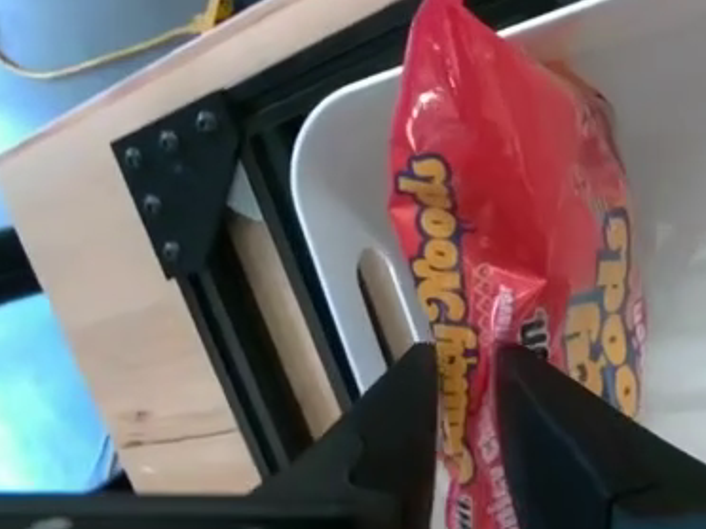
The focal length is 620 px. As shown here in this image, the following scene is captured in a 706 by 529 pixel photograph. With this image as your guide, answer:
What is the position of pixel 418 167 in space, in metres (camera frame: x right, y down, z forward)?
(0.011, -0.016, 0.102)

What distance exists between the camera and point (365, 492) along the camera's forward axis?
0.189 feet

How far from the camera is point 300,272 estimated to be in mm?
239

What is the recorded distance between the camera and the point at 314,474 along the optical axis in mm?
62

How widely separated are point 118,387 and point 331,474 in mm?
298

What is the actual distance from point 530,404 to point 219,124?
0.18 metres

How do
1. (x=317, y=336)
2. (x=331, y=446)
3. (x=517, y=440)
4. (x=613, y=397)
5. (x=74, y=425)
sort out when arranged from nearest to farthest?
(x=331, y=446), (x=517, y=440), (x=613, y=397), (x=317, y=336), (x=74, y=425)

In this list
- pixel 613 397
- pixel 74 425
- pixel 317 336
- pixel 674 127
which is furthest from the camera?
pixel 74 425

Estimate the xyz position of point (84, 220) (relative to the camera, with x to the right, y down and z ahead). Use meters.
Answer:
(-0.127, -0.021, 0.308)

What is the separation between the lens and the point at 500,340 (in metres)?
0.10

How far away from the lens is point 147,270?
0.30 meters

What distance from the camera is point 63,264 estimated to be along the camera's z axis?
326mm

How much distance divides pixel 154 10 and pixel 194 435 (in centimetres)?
114.2

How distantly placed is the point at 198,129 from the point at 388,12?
84mm

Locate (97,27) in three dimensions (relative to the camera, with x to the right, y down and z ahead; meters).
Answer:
(-0.520, -0.488, 1.320)

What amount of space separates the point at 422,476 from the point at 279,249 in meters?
0.18

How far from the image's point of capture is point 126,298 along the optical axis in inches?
12.13

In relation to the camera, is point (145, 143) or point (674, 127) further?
point (145, 143)

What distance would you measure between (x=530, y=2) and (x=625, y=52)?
3.4 centimetres

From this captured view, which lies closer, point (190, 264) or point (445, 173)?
point (445, 173)

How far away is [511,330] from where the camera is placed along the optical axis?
0.335 ft

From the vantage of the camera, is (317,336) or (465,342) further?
(317,336)

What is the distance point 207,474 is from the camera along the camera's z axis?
1.005ft
